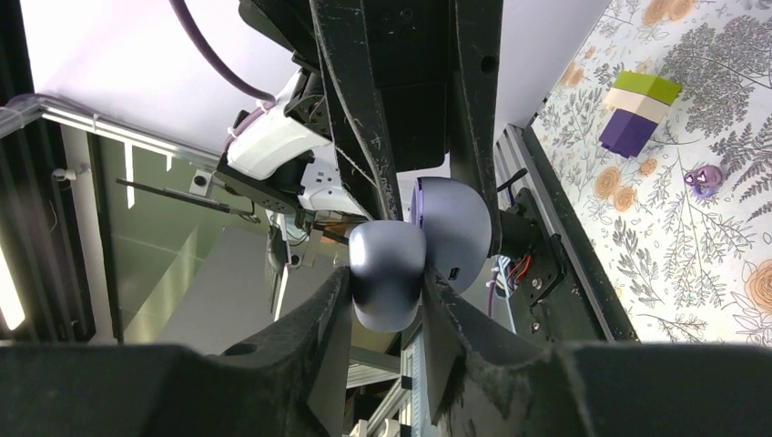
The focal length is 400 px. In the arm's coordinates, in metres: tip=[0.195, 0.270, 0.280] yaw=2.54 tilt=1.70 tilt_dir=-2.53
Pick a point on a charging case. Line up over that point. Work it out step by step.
Charging case: pixel (449, 208)
Spot straight below the gripper: right of the image
Offset right in the image ≈ 0.033 m (measured parallel to the ground, though from here the point appears left of the landing spot)
Offset up in the image ≈ -0.002 m
Image right, in the arm's axes = (cos(yaw), sin(yaw)) = (cos(2.54), sin(2.54)) = (-0.824, 0.566)
Image up, in the arm's axes = (-sin(yaw), cos(yaw)) = (-0.566, -0.824)
Move = offset right × image right + offset up × image up = 0.033 × (-0.824, 0.566) + (-0.002) × (-0.566, -0.824) = (-0.026, 0.020) m
Target = tip + move = (0.195, 0.270) + (-0.026, 0.020) = (0.169, 0.290) m
Distance to move = √((-0.026)² + 0.020²) = 0.033 m
Lined up before moving (within 0.02 m)? 0.033 ≥ 0.02, so no
